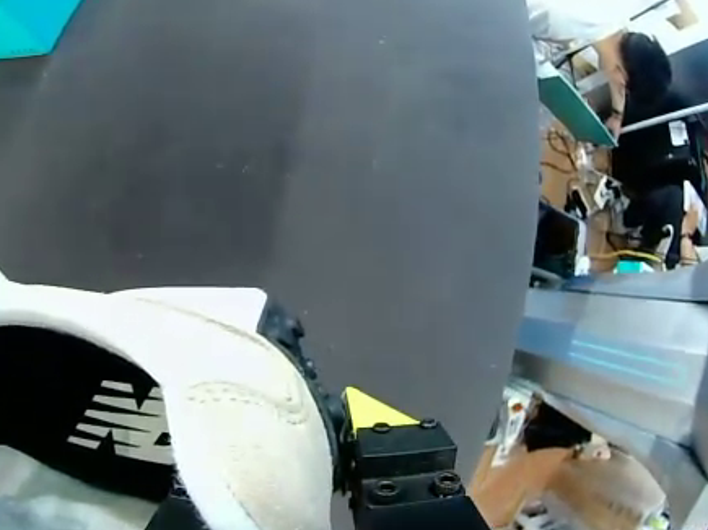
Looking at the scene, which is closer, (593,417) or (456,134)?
(456,134)

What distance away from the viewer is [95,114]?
0.258m

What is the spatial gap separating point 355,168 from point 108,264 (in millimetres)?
264

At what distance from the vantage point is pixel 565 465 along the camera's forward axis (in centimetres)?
144.3

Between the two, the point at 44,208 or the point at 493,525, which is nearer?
the point at 44,208

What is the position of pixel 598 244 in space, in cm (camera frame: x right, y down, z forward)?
(131.1, -9.9, 150.0)

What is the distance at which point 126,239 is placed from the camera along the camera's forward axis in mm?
274

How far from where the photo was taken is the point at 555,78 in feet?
2.845

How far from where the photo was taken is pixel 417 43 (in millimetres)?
355

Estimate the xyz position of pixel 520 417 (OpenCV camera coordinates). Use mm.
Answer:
(497, 443, 858)

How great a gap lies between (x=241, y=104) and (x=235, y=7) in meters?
0.139

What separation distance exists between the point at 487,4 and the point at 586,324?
596 millimetres

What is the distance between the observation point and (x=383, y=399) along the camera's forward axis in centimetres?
34.6

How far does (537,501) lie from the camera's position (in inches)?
57.07

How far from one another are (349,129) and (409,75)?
10.8 cm

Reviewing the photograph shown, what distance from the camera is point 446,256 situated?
1.193 ft

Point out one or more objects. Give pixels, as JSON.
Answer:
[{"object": "shoe", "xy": [127, 381]}]

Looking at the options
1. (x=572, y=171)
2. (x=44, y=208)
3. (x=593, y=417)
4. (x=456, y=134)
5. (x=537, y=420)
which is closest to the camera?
(x=44, y=208)
